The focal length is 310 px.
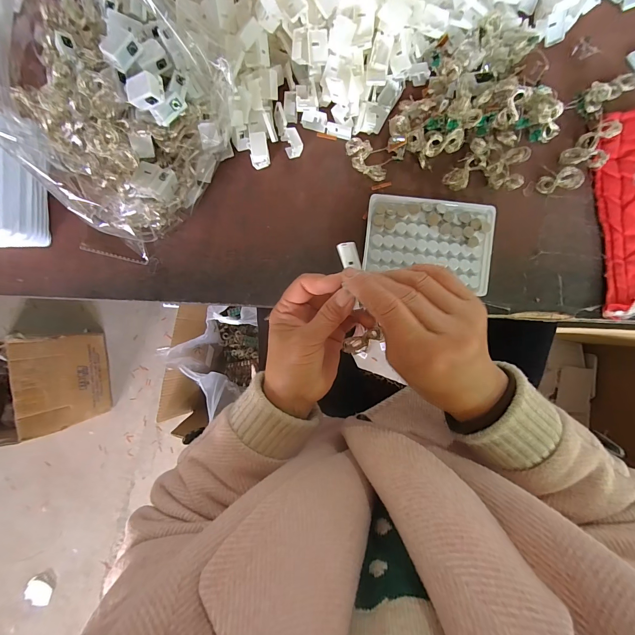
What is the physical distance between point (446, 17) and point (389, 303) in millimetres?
307

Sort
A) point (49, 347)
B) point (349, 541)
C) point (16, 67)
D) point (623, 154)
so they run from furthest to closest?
1. point (49, 347)
2. point (623, 154)
3. point (16, 67)
4. point (349, 541)

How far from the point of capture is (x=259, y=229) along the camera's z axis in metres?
0.343

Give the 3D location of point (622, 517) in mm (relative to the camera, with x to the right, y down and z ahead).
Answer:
(241, 158, 245)

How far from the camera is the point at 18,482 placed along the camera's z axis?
111.5cm

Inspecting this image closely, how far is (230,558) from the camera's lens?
0.197 metres

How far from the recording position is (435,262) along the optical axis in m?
0.326

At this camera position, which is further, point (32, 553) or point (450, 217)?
point (32, 553)

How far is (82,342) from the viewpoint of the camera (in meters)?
0.973

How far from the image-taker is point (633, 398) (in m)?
0.809

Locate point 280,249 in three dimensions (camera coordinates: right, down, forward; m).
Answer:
(-0.040, -0.075, 0.343)

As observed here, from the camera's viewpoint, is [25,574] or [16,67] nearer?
[16,67]

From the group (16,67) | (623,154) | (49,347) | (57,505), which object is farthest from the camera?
(57,505)

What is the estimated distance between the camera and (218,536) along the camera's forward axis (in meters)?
0.208

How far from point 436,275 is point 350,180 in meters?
0.171

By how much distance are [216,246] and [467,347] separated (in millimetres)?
270

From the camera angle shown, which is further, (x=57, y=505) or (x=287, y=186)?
(x=57, y=505)

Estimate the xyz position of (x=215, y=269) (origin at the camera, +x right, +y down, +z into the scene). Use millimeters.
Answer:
(-112, -52, 339)

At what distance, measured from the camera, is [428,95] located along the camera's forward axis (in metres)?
0.321

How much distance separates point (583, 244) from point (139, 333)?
1.186 metres

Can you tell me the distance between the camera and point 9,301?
1.121m

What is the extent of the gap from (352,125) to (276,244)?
5.91 inches

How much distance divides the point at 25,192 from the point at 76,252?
0.071m
